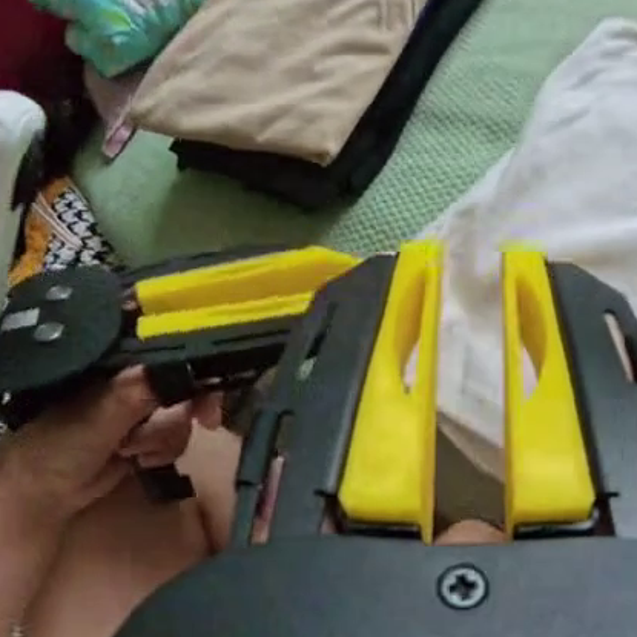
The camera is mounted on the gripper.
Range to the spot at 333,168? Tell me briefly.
351 mm, roughly.
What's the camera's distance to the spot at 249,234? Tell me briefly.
I'd estimate 443 mm.
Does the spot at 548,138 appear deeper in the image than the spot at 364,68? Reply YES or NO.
NO
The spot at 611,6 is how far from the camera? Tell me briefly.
Looks like 270 mm.
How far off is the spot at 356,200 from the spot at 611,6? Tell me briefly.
They're about 317 mm apart.
